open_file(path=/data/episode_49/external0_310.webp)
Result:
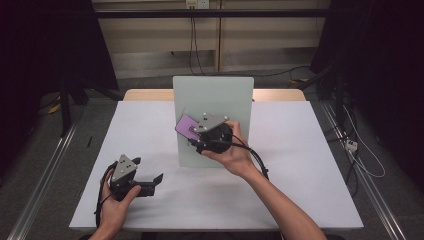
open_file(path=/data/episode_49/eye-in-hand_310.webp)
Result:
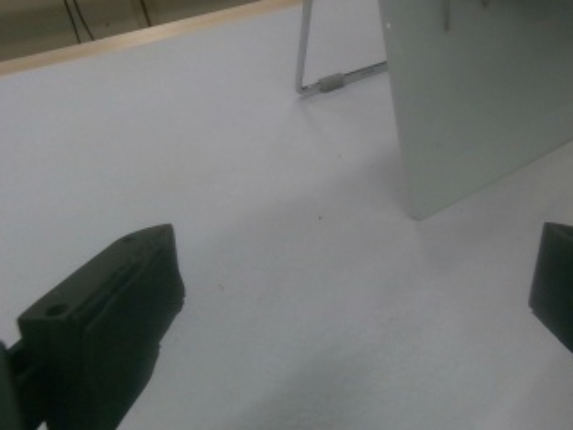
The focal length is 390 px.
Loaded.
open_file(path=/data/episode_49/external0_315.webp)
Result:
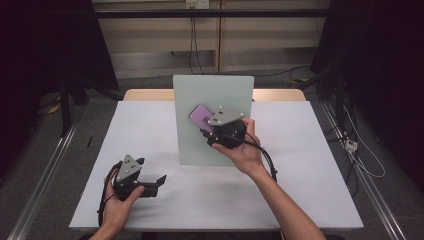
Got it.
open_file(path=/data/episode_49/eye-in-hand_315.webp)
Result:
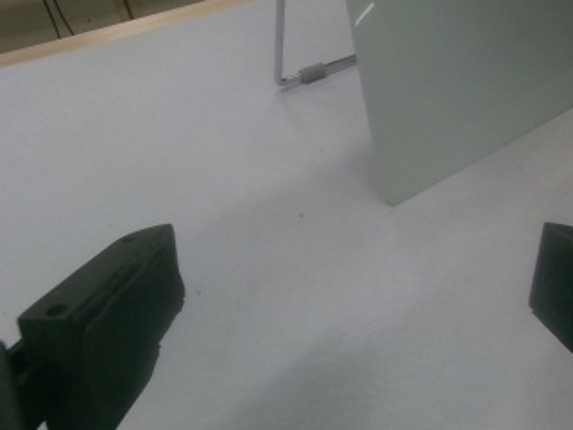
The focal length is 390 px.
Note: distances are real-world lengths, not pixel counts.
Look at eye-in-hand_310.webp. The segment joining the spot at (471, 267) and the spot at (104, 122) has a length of 10 inches.
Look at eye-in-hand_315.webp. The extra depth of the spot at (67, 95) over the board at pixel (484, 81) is 4 inches.
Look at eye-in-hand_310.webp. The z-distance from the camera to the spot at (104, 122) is 11 inches.
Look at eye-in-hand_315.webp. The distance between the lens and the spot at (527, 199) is 7 inches.
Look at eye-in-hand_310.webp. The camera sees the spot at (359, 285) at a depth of 7 inches.
